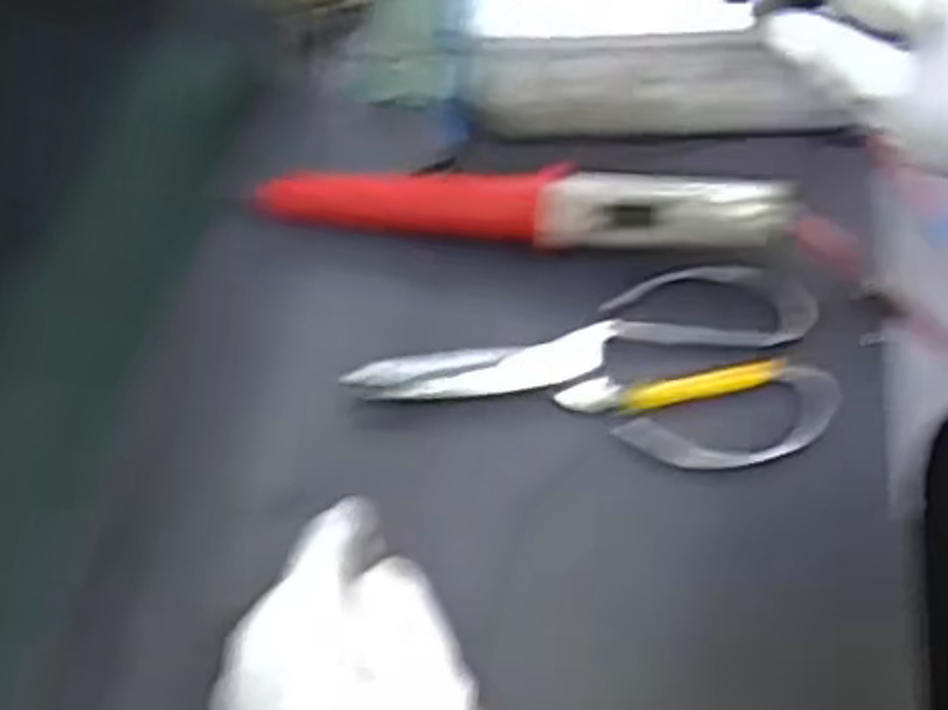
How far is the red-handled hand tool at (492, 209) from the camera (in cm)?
56.1
